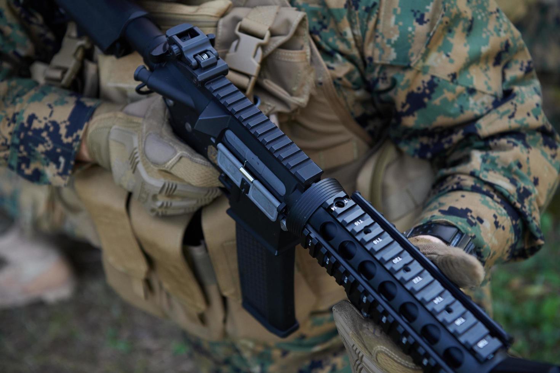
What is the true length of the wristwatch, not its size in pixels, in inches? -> 2.3 inches.
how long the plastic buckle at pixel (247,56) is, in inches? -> 2.8 inches.
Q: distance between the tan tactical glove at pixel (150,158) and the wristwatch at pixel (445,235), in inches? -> 11.9 inches.
